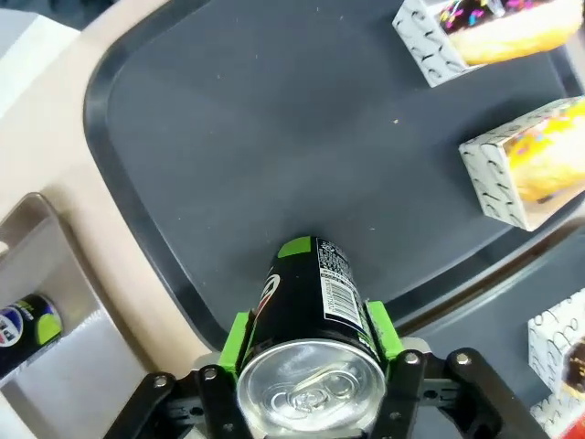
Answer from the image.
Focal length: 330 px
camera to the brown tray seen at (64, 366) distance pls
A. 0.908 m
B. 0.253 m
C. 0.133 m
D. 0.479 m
B. 0.253 m
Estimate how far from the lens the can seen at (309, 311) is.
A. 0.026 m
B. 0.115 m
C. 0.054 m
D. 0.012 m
B. 0.115 m
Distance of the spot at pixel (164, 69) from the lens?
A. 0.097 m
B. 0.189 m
B. 0.189 m
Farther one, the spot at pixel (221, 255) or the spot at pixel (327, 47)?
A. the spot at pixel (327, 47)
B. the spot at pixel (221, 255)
B. the spot at pixel (221, 255)
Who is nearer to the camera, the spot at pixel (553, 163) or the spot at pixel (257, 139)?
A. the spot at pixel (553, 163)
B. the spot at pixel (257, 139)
A. the spot at pixel (553, 163)
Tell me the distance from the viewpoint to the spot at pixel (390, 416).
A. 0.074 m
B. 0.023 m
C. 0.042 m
A. 0.074 m
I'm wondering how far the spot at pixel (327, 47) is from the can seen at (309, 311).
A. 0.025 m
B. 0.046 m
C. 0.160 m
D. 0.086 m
C. 0.160 m
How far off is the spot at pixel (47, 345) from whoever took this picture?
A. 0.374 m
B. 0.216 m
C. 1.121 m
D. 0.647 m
B. 0.216 m
